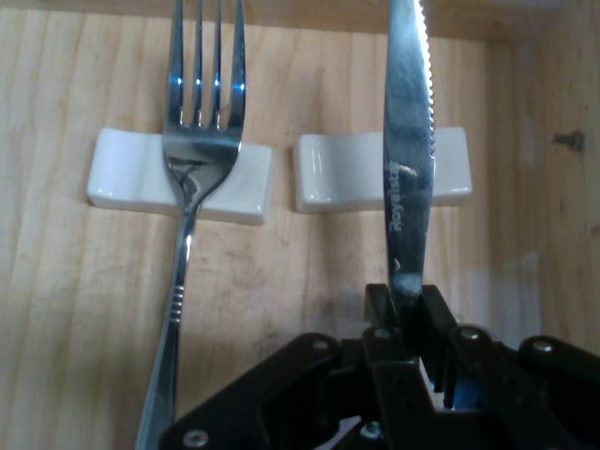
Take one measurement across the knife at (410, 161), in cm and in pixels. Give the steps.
Real span ≈ 1.4 cm
Endpoints: (383, 161), (434, 161)
Apparent span = 434 - 383 = 51 px
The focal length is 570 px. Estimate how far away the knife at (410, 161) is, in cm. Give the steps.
Depth = focal length * real span / apparent span = 570 * 1.4 / 51 = 15.6 cm
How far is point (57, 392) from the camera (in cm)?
23.0
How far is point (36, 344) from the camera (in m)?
0.235
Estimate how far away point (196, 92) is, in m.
0.241
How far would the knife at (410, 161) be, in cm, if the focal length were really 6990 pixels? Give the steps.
Depth = focal length * real span / apparent span = 6990 * 1.4 / 51 = 191.9 cm
